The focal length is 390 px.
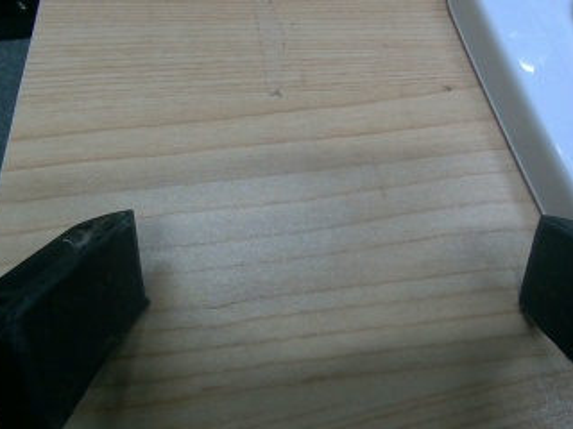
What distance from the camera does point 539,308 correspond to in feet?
0.266

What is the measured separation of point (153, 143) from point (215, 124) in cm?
1.9

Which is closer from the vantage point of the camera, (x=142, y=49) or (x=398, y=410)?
(x=398, y=410)

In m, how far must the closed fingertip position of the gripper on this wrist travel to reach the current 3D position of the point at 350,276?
0.018

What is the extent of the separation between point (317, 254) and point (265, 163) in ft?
0.102

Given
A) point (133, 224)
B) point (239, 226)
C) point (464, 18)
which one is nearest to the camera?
point (133, 224)

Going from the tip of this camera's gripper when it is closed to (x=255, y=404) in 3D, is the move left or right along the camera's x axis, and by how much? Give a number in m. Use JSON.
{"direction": "left", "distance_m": 0.019}

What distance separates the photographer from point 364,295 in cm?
9.6

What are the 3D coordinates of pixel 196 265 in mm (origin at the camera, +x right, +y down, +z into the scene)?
(-23, 13, 100)

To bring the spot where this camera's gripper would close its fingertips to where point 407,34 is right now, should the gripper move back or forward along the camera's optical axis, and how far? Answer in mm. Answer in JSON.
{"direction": "forward", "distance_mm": 20}

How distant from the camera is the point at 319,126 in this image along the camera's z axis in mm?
117

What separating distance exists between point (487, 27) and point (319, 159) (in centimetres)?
7.2

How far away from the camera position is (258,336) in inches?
3.64

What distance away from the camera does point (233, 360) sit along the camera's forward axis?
90 mm

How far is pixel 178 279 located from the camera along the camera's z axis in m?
0.099

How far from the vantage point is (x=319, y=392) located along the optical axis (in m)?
0.087

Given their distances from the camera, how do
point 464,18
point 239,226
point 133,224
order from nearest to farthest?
1. point 133,224
2. point 239,226
3. point 464,18

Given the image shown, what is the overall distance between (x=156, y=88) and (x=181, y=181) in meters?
0.036

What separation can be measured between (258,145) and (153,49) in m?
0.054

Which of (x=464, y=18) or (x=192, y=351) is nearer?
(x=192, y=351)

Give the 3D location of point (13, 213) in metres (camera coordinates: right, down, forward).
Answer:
(-0.075, 0.000, 0.107)

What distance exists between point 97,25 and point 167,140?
5.8cm

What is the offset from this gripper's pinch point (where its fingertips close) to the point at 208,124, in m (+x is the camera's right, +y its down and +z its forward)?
(-0.036, -0.035, 0.005)

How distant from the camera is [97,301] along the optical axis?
0.070 meters

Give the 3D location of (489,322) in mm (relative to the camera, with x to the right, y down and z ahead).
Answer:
(49, 26, 92)

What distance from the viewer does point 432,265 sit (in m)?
0.099

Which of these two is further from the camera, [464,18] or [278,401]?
[464,18]
